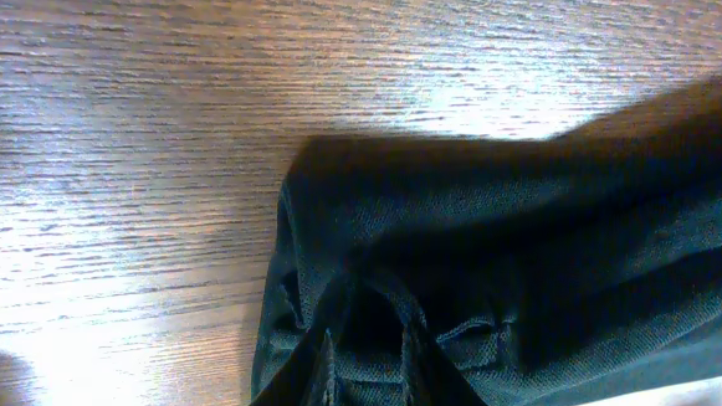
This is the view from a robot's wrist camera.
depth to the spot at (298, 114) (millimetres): 91
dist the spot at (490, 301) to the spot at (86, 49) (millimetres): 122
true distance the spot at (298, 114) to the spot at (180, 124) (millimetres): 25
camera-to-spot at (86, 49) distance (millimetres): 74
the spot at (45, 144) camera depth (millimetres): 84
